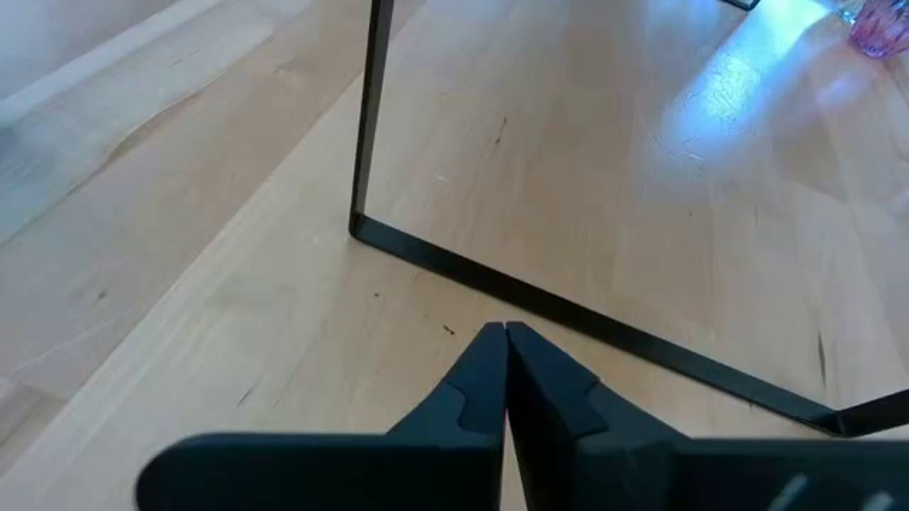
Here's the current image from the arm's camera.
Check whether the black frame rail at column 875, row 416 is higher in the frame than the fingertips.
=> No.
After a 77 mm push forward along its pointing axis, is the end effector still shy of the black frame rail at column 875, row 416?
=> No.
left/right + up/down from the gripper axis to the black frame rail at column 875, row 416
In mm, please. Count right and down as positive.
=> [149, 60]
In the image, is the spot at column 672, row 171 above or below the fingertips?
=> Above.
